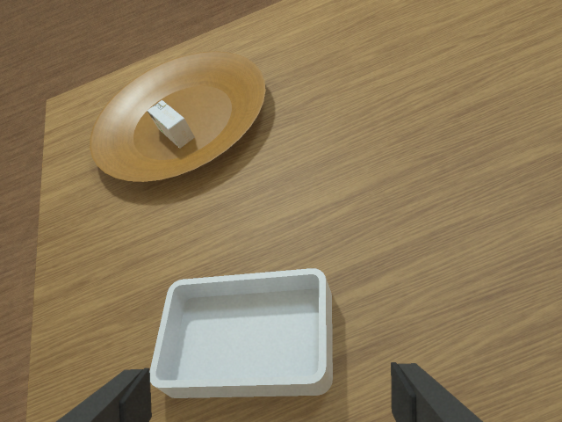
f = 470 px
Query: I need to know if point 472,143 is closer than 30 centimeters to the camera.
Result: No.
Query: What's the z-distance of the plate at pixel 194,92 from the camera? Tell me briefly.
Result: 68.3 centimeters, roughly.
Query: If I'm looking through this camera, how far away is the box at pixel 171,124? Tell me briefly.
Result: It's 59.1 centimeters away.
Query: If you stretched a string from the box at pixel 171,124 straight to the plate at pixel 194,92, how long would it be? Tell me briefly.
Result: approx 11.1 centimeters
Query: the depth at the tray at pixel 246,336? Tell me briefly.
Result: I'd estimate 42.9 centimeters.
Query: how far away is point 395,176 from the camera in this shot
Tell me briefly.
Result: Its depth is about 50.0 centimeters.
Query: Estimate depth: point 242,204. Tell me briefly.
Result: It's 53.2 centimeters away.
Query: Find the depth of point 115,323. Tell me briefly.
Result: 47.9 centimeters from the camera.
